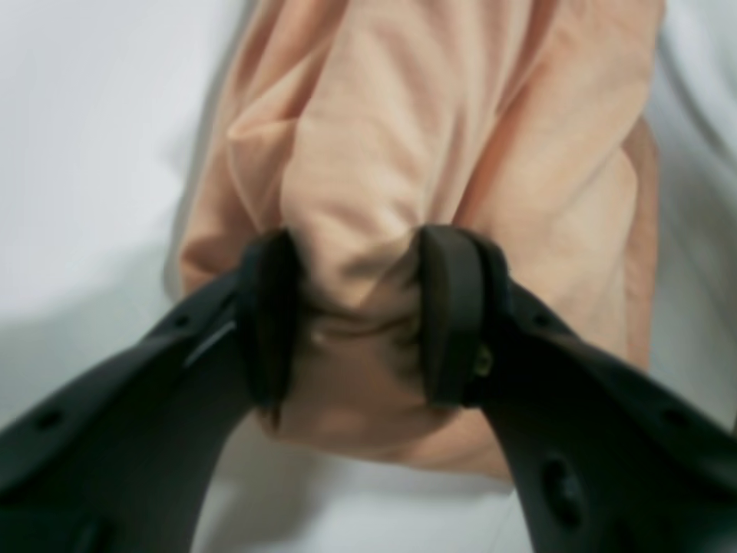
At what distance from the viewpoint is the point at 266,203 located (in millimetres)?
103

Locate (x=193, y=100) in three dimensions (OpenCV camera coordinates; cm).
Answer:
(-5.0, -5.0, 11.9)

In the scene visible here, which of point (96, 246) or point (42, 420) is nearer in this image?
point (42, 420)

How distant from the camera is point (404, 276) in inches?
3.86

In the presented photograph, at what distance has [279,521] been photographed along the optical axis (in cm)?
12.6

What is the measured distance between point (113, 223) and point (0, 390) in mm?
49

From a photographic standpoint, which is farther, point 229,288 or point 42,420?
point 229,288

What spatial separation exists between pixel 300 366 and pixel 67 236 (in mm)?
69

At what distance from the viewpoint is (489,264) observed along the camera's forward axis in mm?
84

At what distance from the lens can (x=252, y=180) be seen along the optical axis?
0.335 feet

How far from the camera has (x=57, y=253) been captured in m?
0.11

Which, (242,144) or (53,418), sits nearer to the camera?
(53,418)

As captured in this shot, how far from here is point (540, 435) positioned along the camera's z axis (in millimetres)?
76

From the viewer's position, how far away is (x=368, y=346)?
9.9 centimetres

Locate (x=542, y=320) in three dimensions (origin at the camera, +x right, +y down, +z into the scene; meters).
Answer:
(0.034, 0.009, 0.082)

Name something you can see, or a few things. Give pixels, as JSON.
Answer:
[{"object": "T-shirt", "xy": [451, 153]}]
